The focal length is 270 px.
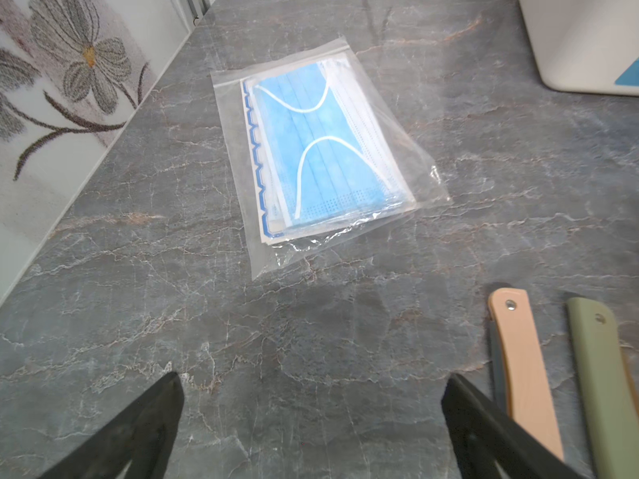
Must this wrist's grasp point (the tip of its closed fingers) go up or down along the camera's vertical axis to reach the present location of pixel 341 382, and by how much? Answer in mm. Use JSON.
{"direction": "down", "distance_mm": 29}

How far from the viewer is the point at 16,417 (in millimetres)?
160

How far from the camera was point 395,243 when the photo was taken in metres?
0.197

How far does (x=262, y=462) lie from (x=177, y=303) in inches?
4.24

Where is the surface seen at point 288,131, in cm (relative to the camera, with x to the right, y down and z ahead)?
(-2.9, -9.3, 24.5)

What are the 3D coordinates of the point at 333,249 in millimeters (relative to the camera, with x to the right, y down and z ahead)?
(10, 7, 197)

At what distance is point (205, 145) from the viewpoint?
0.254m

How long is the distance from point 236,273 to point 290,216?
0.057 m

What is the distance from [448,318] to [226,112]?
264 millimetres

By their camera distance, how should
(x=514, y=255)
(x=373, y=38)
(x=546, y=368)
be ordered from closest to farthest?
1. (x=546, y=368)
2. (x=514, y=255)
3. (x=373, y=38)

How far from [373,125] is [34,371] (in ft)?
1.002

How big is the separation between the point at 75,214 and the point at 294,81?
24.1 centimetres

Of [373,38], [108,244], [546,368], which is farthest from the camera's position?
[373,38]

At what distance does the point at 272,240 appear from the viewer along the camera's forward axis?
202 millimetres

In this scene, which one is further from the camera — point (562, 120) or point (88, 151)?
point (88, 151)

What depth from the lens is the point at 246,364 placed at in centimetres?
16.6

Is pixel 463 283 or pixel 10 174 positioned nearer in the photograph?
pixel 463 283

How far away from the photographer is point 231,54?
0.325 m

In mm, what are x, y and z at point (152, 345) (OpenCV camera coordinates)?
(-112, 66, 174)

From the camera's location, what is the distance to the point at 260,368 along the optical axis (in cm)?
16.5

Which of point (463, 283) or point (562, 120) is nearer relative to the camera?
point (463, 283)

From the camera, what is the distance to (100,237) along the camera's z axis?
0.217 m

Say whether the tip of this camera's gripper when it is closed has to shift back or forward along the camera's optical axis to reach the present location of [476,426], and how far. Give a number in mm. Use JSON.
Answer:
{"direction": "back", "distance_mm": 20}

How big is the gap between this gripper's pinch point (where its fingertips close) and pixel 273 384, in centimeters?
7.6

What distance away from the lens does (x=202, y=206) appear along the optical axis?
222 mm

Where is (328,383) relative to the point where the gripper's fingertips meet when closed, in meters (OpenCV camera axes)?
(0.009, 0.030, 0.064)

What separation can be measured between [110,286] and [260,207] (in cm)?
12.5
